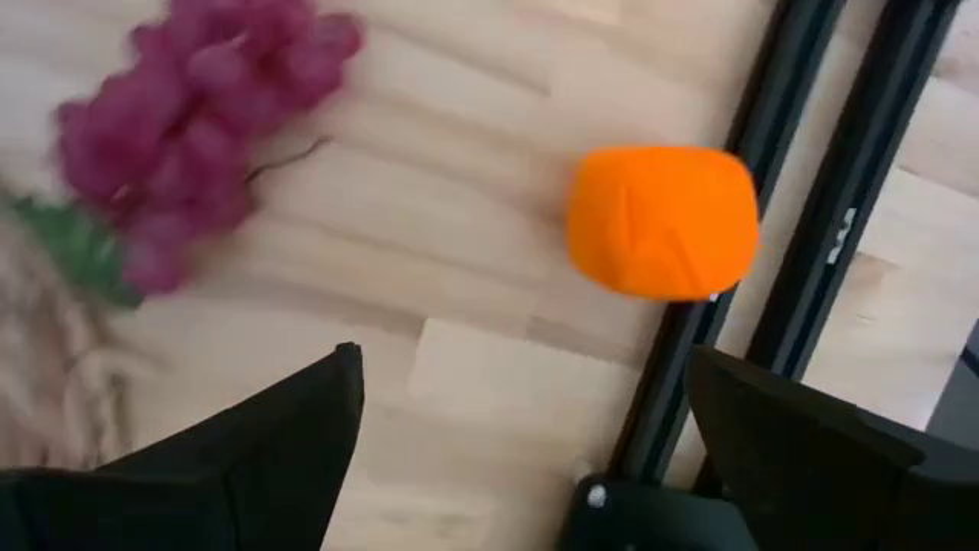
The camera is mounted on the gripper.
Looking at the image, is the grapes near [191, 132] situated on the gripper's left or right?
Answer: left
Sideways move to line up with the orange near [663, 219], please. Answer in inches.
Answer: 2.1 inches right
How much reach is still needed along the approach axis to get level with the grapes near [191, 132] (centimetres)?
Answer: ~6.9 centimetres
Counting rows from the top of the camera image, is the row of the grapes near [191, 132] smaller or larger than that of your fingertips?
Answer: smaller
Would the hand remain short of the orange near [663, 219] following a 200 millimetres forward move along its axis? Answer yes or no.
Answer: no
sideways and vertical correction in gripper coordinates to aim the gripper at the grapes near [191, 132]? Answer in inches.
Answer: 4.1 inches left, 1.7 inches up
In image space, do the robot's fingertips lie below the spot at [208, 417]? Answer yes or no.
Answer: no
